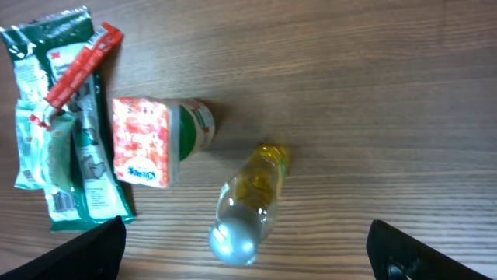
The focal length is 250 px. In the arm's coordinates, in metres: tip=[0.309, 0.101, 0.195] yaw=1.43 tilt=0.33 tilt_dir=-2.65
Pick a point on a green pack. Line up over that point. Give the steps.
Green pack: pixel (45, 42)
Where the gripper would land: (281, 140)
Error right in the picture ≈ -0.319 m
Error up in the picture ≈ 0.121 m
Picture right, in the arm's axes = (cos(yaw), sin(yaw)) = (cos(1.43), sin(1.43)) = (0.140, 0.990)
Picture up, in the arm's axes = (-sin(yaw), cos(yaw)) = (-0.990, 0.140)
Move = error right × picture right + error up × picture up = -0.319 × (0.140, 0.990) + 0.121 × (-0.990, 0.140) = (-0.164, -0.299) m
Target = tip + move = (0.309, 0.101) + (-0.164, -0.299) = (0.145, -0.198) m
Distance to move = √((-0.164)² + (-0.299)²) = 0.341 m
Lined up already (within 0.02 m)? 0.341 ≥ 0.02, so no
